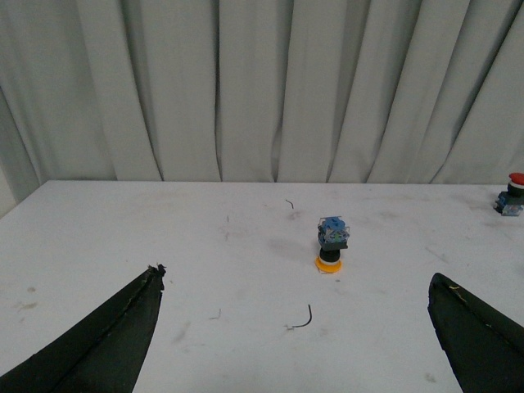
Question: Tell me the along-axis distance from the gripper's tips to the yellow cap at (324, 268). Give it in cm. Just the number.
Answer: 27.9

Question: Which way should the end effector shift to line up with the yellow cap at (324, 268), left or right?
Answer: right

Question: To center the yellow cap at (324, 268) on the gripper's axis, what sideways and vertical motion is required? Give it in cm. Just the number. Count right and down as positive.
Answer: 8.1, 24.7

